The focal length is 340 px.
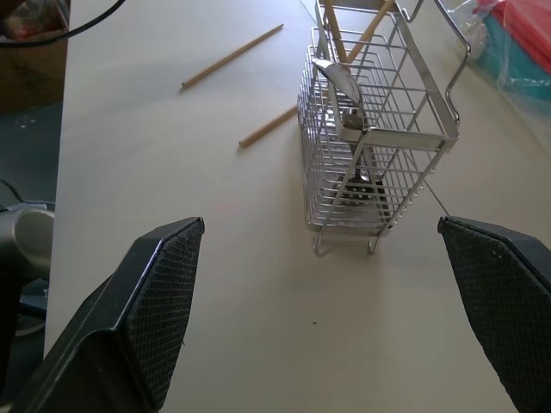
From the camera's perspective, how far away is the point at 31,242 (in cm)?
43.7

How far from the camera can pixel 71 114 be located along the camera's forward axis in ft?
1.317

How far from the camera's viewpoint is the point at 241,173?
1.222 feet

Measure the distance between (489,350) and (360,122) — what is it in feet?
0.516

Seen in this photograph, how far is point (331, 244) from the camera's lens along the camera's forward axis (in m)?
0.329

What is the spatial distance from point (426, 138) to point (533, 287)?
16.7 cm

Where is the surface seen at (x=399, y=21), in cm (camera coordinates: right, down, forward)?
(11.7, -17.0, 30.9)

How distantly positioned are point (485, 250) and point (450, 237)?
0.018 metres

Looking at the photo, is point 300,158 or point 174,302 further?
point 300,158

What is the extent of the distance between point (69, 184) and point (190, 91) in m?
0.189

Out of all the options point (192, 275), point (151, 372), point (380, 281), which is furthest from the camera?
point (380, 281)

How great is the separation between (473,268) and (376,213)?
224 millimetres

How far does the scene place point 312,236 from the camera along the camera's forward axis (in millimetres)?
335

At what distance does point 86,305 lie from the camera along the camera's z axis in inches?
2.40

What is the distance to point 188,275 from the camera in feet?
0.291

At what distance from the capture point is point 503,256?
0.073m

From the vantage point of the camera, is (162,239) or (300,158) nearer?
(162,239)

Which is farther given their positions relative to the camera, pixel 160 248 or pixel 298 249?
pixel 298 249

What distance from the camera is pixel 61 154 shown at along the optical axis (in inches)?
14.41

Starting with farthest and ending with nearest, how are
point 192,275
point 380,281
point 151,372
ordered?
point 380,281 > point 192,275 > point 151,372

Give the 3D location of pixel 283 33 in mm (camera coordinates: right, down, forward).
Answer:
(19, -278, 543)

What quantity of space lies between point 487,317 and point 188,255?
74 mm

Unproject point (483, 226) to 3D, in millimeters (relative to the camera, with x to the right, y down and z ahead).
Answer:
(54, 5, 86)
